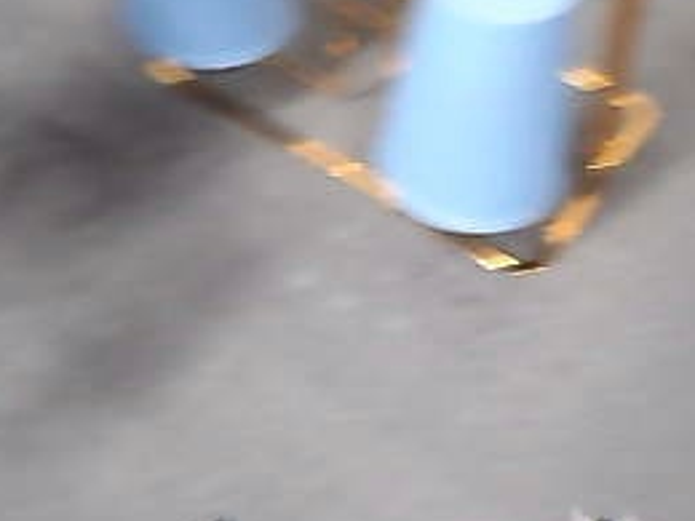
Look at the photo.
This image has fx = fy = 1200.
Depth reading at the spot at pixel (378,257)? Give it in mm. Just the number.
559
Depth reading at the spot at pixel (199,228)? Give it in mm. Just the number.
569
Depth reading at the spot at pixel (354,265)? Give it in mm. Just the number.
557
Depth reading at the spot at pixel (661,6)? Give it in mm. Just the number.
651
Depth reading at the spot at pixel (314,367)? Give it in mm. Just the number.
526
